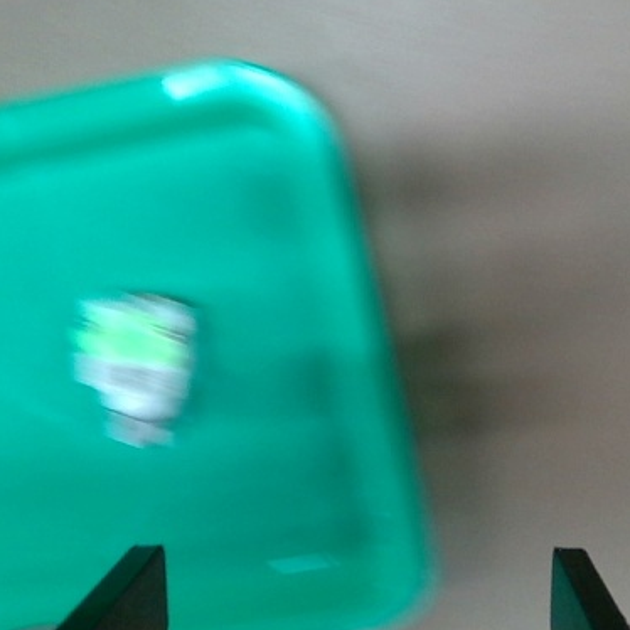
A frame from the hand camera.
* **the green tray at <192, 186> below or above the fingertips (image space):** above
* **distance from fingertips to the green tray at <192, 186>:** 0.178 m
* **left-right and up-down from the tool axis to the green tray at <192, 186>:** left 0.078 m; up 0.107 m
